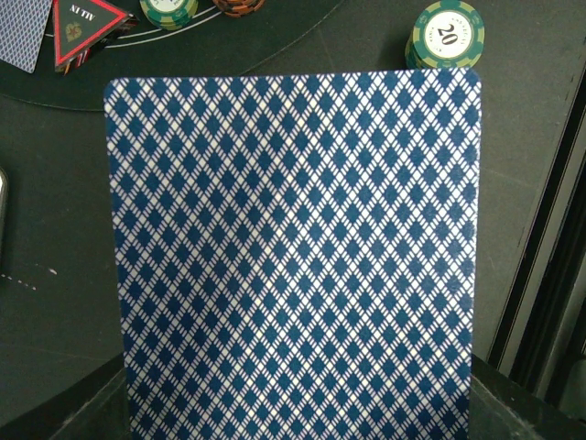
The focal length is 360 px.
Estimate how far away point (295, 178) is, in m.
0.06
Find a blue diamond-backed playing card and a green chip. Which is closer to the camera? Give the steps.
Blue diamond-backed playing card: at (294, 213), depth: about 6.1 cm
Green chip: at (449, 31), depth: about 20.3 cm
Compare the depths: 6.1 < 20.3
Answer: blue diamond-backed playing card
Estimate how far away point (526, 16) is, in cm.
22.3
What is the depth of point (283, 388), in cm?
6.2
